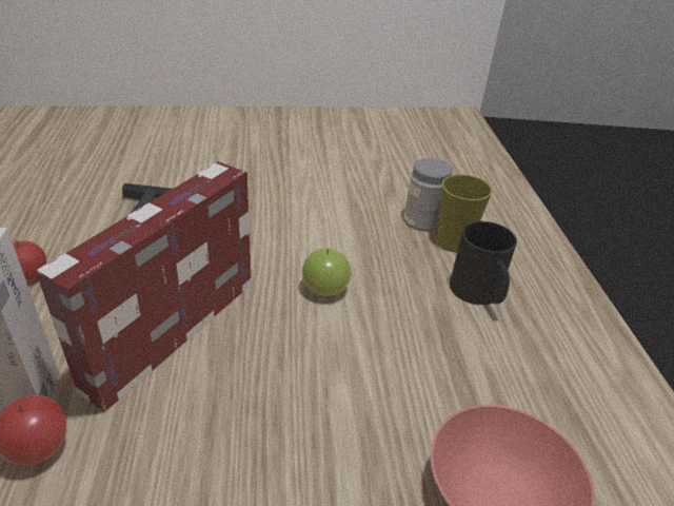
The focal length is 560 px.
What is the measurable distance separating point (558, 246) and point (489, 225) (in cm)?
20.4

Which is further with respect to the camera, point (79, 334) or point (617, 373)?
point (617, 373)

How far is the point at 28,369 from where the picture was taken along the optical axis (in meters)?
0.616

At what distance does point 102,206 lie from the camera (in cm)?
100.8

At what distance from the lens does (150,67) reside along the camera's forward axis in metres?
1.303

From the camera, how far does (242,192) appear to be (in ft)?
2.464

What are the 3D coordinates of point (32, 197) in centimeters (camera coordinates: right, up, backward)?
(-56.9, 10.3, -101.6)

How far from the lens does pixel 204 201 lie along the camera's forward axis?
0.686 meters

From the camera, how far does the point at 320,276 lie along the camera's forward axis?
0.813 m

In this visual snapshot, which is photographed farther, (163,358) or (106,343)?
(163,358)

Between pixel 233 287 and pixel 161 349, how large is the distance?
0.480 feet

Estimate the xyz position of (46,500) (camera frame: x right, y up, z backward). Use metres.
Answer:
(-0.306, -0.261, -0.575)

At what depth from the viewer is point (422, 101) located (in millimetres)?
1427

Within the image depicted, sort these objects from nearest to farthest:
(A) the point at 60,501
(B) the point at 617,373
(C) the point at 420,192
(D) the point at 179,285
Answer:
1. (A) the point at 60,501
2. (D) the point at 179,285
3. (B) the point at 617,373
4. (C) the point at 420,192

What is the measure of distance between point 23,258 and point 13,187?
31.7cm

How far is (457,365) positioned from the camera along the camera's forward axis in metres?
0.767

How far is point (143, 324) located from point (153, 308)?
0.022 m
